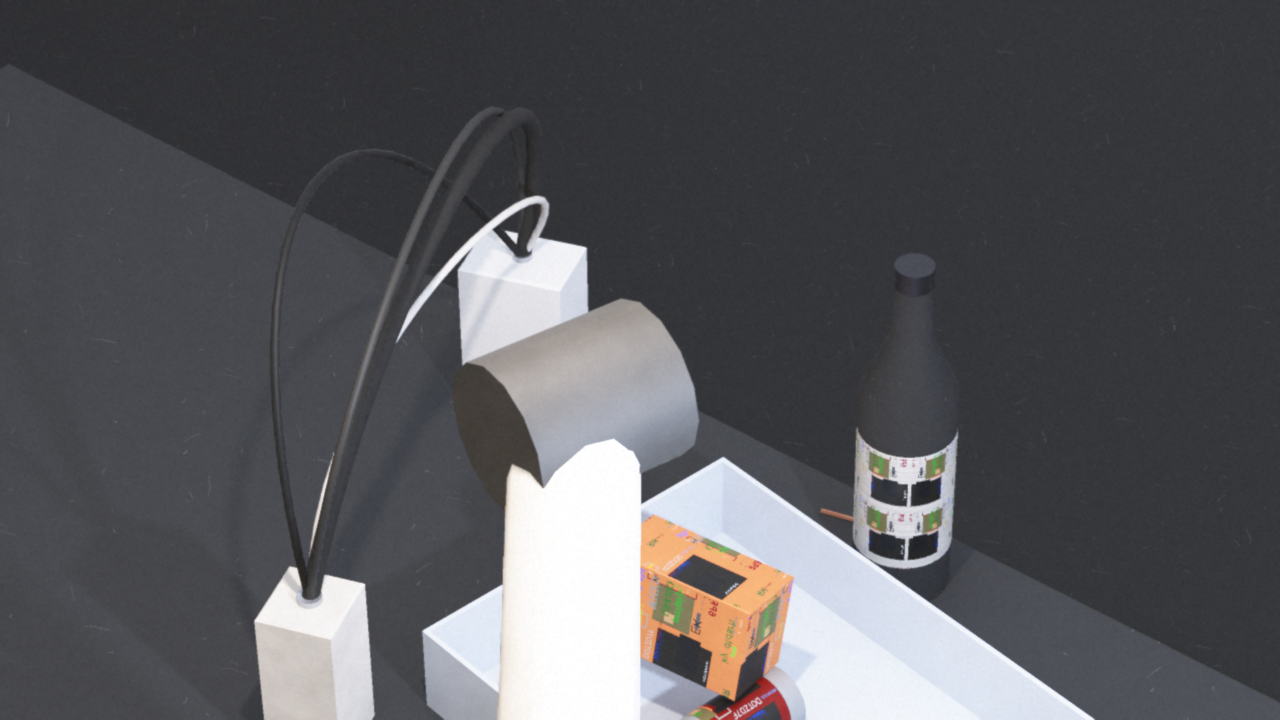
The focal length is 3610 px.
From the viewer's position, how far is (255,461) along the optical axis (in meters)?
2.93

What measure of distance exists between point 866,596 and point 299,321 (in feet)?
2.01

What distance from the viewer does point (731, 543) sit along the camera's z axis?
2.85 meters

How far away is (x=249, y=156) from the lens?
4541 millimetres

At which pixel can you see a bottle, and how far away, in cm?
[907, 442], 268.7 cm

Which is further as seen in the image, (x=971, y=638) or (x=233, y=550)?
(x=233, y=550)

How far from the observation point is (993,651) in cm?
263.9

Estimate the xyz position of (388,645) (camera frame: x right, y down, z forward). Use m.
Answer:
(-0.192, 0.218, 2.760)

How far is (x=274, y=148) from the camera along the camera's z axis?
14.943 ft

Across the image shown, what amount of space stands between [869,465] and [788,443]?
1.37m

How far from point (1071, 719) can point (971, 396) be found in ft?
5.15

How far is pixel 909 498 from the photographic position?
8.927 ft

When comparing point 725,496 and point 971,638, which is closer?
point 971,638

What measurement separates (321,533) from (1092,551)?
158.4 centimetres

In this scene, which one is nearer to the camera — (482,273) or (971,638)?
(971,638)

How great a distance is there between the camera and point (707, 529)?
284.1 cm

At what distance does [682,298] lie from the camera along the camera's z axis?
4302mm

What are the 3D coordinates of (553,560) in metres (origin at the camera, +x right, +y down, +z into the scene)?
(-0.046, 0.107, 1.925)
